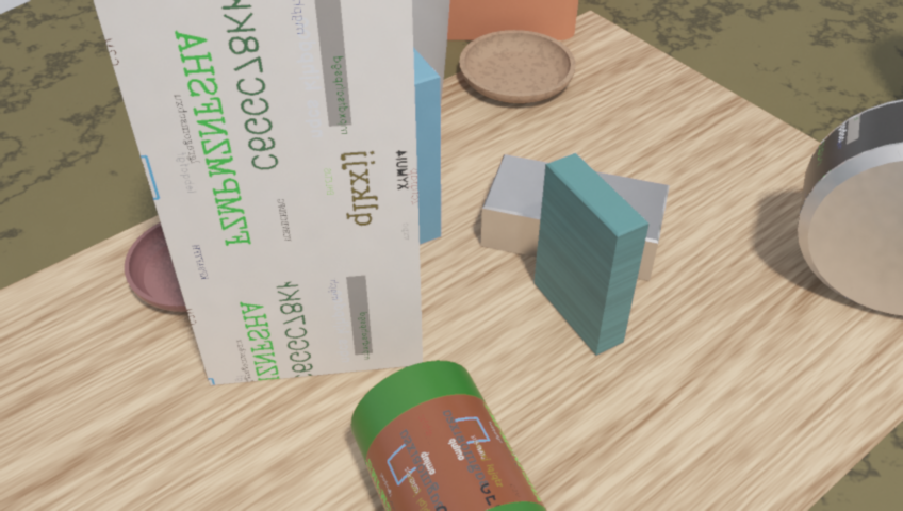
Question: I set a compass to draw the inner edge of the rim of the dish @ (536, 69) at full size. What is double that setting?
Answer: 5.4 centimetres

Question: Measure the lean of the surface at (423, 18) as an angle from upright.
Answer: 3 deg

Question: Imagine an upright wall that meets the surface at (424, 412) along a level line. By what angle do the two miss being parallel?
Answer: 82 deg

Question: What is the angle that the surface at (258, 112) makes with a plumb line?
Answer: 0 deg

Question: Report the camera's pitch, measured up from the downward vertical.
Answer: 44 deg

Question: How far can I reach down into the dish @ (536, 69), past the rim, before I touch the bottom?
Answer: 0.8 centimetres

